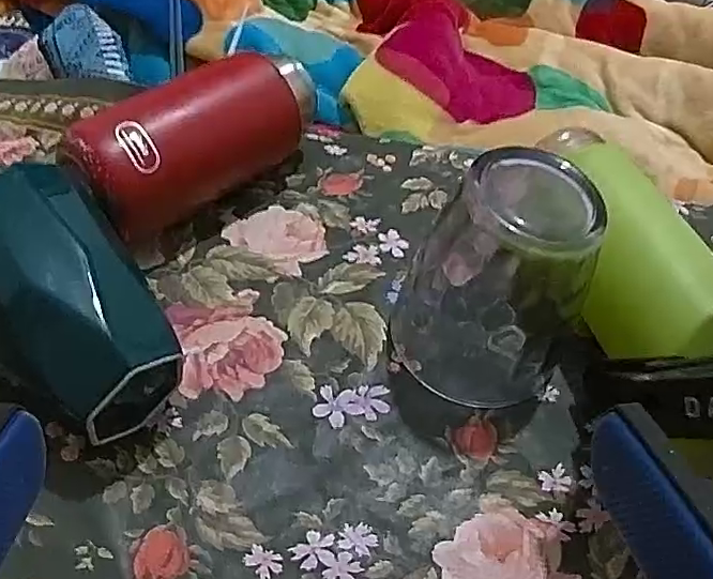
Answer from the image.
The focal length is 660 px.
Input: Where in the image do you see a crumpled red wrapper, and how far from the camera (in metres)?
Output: I don't see any crumpled red wrapper in this image.
Input: Does this frame include the green cup?
Output: Yes
Input: Point to a red flask.
Output: x=178, y=146
